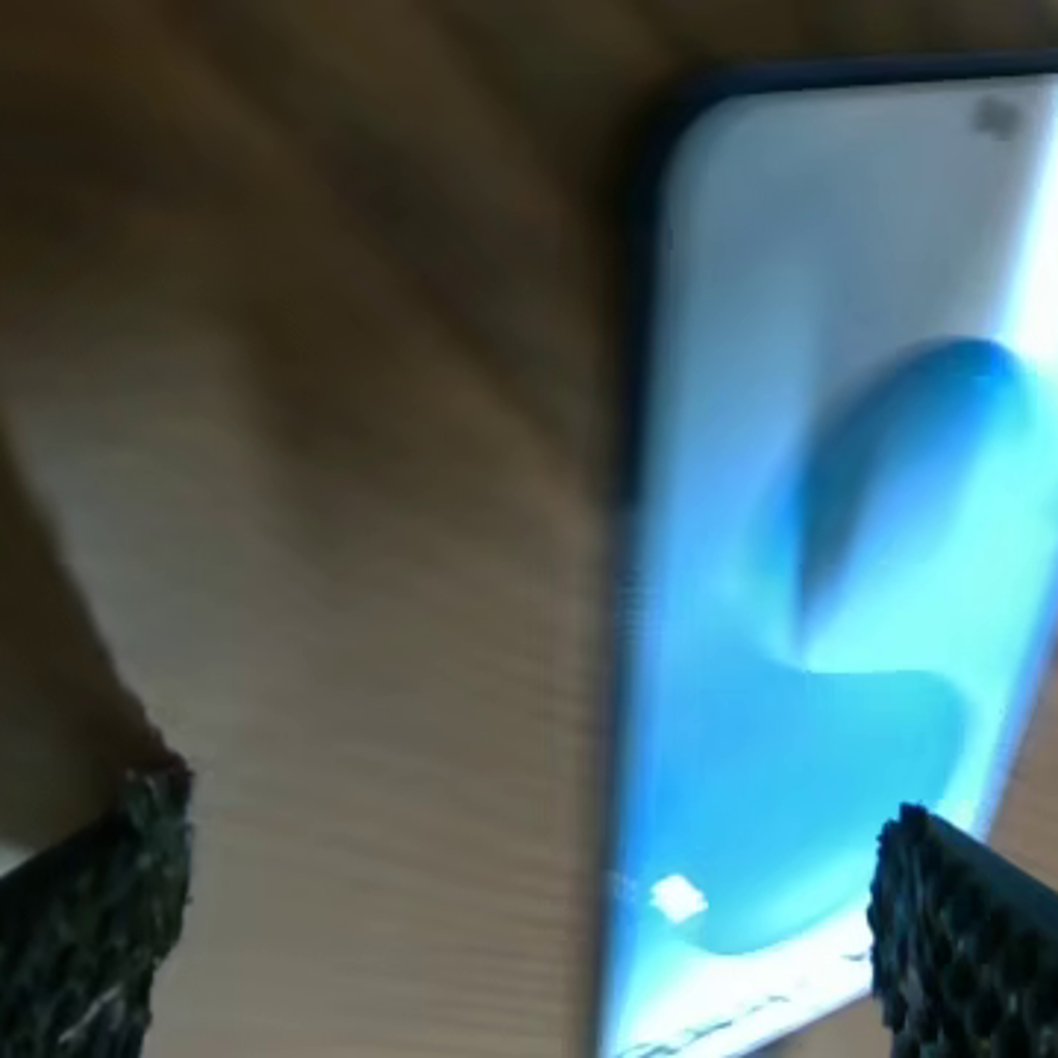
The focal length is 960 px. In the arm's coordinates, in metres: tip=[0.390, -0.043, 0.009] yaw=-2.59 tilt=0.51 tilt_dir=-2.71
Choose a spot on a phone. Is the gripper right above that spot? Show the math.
Phone: pixel (915, 224)
Going straight down, the gripper lands at: (438, 748)
Offset right in the image: about 0.048 m
Offset up in the image: about 0.056 m
Image right, in the arm's axes = (cos(yaw), sin(yaw)) = (cos(-2.59), sin(-2.59)) = (-0.852, -0.524)
Image up, in the arm's axes = (-sin(yaw), cos(yaw)) = (0.524, -0.852)
Move = offset right * image right + offset up * image up = 0.048 * (-0.852, -0.524) + 0.056 * (0.524, -0.852) = (-0.012, -0.073) m
New position = tip + move = (0.390, -0.043) + (-0.012, -0.073) = (0.378, -0.116) m
Length of the move = sqrt((-0.012)^2 + (-0.073)^2) = 0.074 m
Lined up (within 0.02 m)? 0.074 >= 0.02, so no
